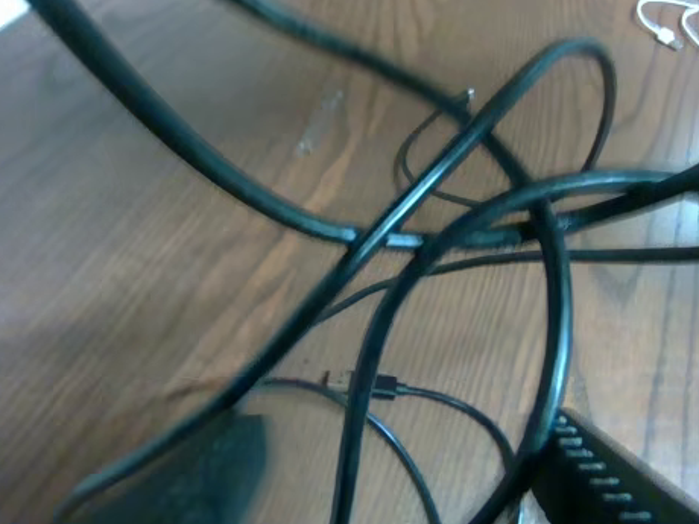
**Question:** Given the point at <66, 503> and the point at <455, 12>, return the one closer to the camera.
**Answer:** The point at <66, 503>

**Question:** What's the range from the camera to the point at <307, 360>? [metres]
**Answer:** About 0.300 m

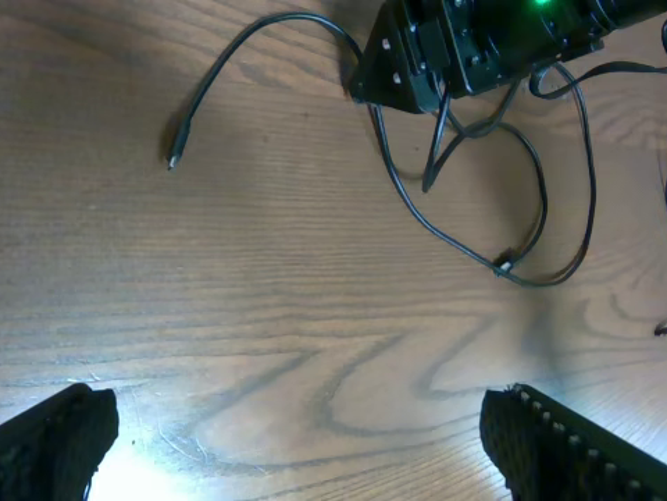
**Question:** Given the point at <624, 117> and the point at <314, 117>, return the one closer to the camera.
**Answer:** The point at <314, 117>

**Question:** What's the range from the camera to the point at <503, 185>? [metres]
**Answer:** About 0.446 m

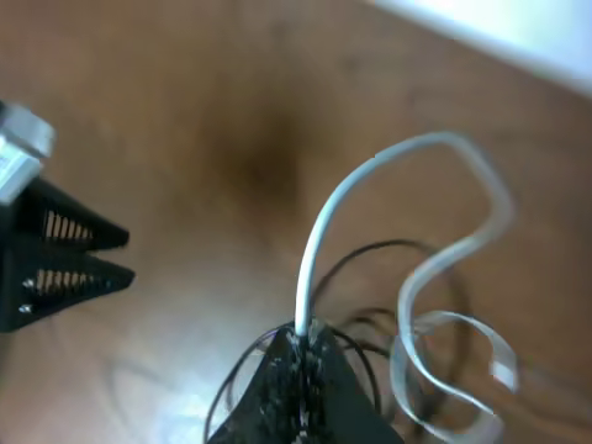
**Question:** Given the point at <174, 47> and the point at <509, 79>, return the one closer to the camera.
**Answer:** The point at <509, 79>

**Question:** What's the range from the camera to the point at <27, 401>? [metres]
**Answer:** About 0.470 m

